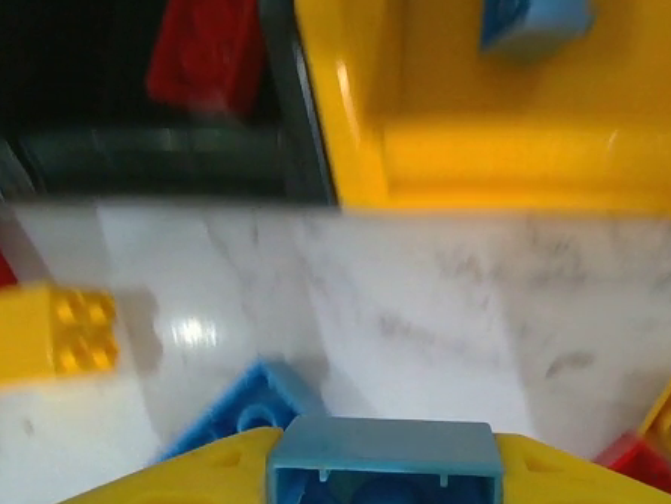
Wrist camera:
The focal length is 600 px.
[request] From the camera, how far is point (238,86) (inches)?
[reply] 8.0in from the camera.
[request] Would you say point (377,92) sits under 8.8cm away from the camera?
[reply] no
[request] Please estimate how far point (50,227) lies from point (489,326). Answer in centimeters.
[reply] 17.7cm or so.
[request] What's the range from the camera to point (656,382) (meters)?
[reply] Somewhere near 0.175m.
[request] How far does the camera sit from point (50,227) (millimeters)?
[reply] Somewhere near 246mm.
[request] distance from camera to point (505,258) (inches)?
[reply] I'd estimate 7.6in.
